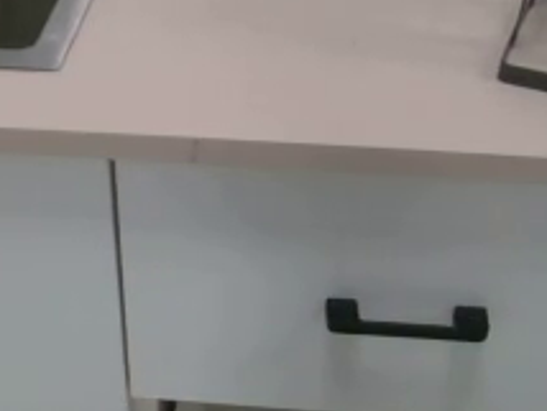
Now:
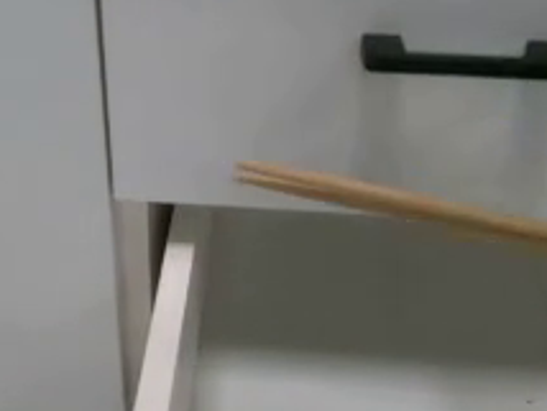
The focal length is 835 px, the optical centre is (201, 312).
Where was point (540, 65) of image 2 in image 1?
[463, 330]
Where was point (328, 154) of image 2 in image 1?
[303, 374]
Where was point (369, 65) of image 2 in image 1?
[332, 326]
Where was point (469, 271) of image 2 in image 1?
out of view
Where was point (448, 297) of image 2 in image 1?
out of view
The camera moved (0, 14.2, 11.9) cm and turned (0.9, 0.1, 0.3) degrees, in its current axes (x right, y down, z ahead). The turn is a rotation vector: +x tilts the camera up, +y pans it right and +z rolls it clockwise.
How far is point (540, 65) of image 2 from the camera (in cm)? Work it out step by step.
Match in image 1: (463, 330)
Lens distortion: small
Corrected for the turn = (463, 330) rotated by (-0.9, -0.1, -0.3) degrees = (462, 342)
Shift in y = 342 - 65 = 277 px
Pixels from centre = 342 - 312 = 30 px
Depth = (focal length * move down - pixels from centre * move ahead) / shift = (835 * 14.2 - 30 * 11.9) / 277 = (11857 - 357) / 277 = 11500 / 277 = 41.5 cm
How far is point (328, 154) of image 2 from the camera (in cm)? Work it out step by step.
Match in image 1: (303, 374)
Lens distortion: small
Corrected for the turn = (303, 374) rotated by (-0.9, -0.1, -0.3) degrees = (302, 387)
Shift in y = 387 - 154 = 233 px
Pixels from centre = 387 - 312 = 75 px
Depth = (focal length * move down - pixels from centre * move ahead) / shift = (835 * 14.2 - 75 * 11.9) / 233 = (11857 - 892.5) / 233 = 10964.5 / 233 = 47.1 cm
